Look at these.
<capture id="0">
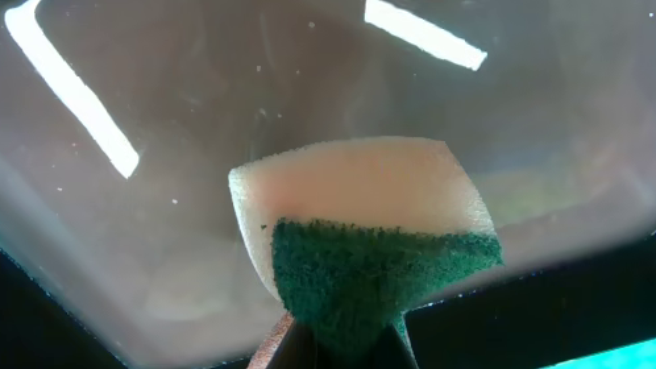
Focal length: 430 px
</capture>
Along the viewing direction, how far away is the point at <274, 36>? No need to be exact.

about 12 centimetres

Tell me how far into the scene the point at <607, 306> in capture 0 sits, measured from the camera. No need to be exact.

about 18 centimetres

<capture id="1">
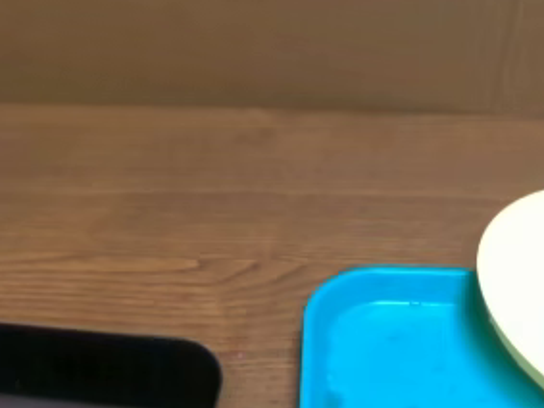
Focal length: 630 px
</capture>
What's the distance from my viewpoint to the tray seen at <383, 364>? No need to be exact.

about 32 centimetres

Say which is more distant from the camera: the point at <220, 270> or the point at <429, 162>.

the point at <429, 162>

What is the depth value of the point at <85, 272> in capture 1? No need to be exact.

about 40 centimetres

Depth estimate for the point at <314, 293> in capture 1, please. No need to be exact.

about 35 centimetres

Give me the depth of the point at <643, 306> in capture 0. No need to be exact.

about 17 centimetres

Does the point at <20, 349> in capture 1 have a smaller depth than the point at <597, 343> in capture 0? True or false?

false

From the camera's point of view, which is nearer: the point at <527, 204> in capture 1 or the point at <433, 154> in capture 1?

the point at <527, 204> in capture 1

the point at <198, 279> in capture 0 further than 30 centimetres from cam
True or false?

false

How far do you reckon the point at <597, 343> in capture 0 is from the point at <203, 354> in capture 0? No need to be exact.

about 17 centimetres

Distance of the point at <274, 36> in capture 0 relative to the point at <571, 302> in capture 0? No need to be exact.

about 16 centimetres

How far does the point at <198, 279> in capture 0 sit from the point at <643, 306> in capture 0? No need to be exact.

about 18 centimetres

